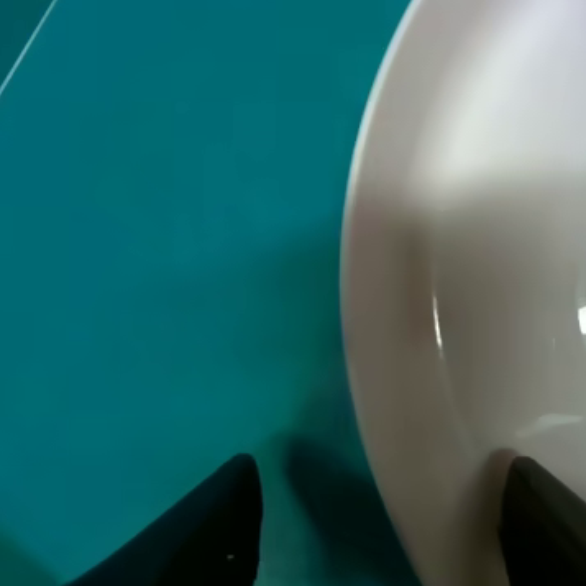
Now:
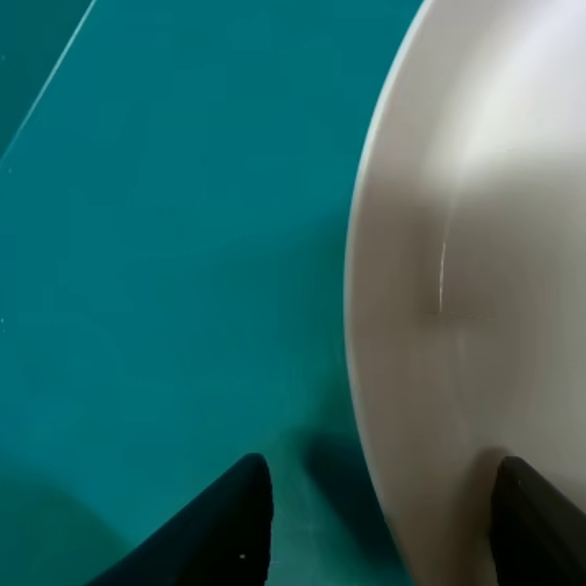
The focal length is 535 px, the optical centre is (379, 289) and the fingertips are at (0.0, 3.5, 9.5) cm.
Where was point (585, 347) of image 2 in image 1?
[575, 352]
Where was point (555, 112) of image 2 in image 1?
[524, 136]
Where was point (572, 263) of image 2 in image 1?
[552, 276]
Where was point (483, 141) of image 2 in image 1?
[461, 160]
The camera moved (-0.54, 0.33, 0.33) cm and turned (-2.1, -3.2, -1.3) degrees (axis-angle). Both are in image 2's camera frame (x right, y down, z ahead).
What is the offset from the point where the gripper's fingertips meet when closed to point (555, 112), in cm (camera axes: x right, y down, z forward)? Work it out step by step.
Match in image 1: (524, 136)
Lens distortion: small
Without the rotation = (524, 136) rotated by (2.1, 3.2, 1.3) degrees = (562, 115)
Parallax in x = 562 - 555 = 7 px, too small to triangulate
Depth ~ 9.5 cm
Right of the camera = (x - centre x) * depth / focal length = (555 - 379) * 9.5 / 535 = 3.1 cm
Down from the camera = (y - centre y) * depth / focal length = (112 - 289) * 9.5 / 535 = -3.1 cm
From the fingertips = (right, down, depth) - fingertips = (3.1, -3.1, 9.5) - (0.0, 3.5, 9.5) = (3.1, -6.6, 0.0) cm
Would closing now pinch that exact spot? no
